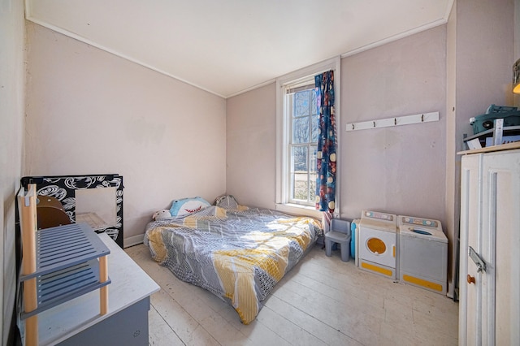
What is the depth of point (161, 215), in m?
2.850
